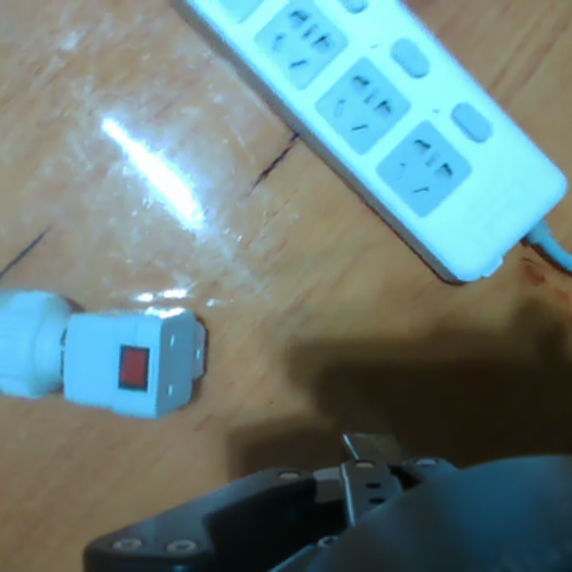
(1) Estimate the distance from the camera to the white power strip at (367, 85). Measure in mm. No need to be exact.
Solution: 340 millimetres
